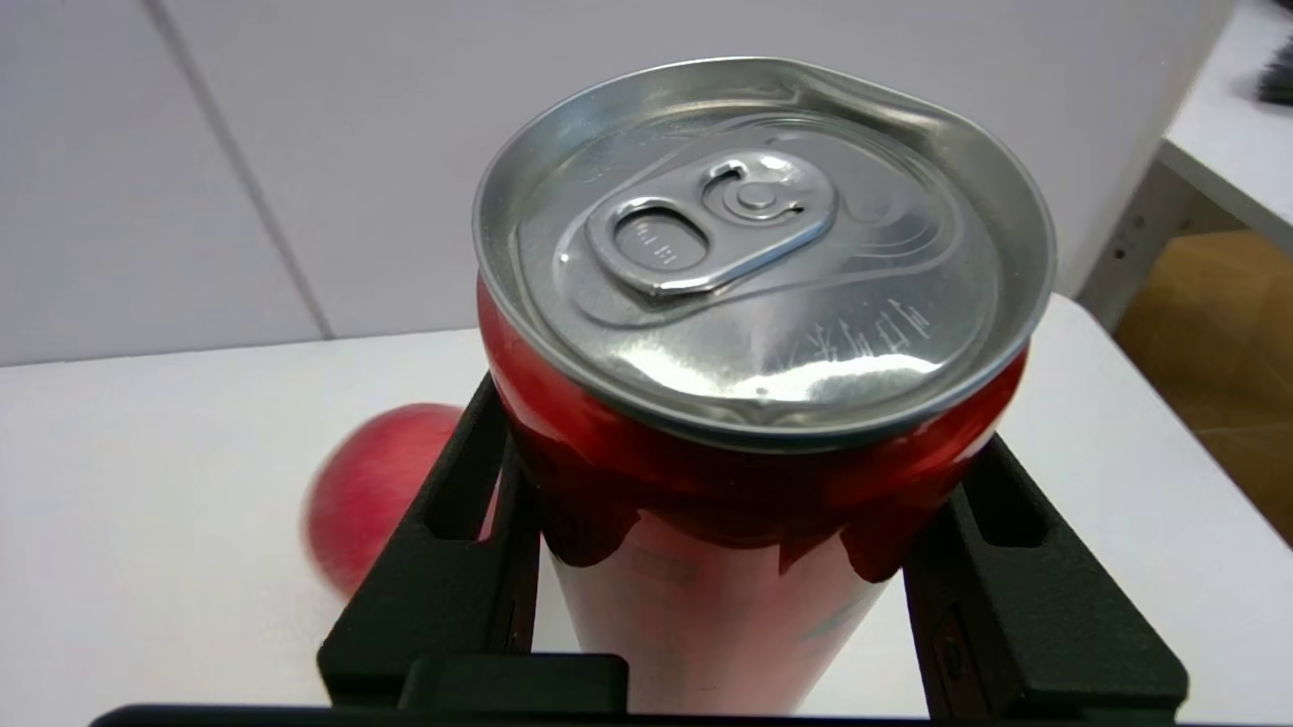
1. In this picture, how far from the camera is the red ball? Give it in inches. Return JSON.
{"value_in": 8.2}
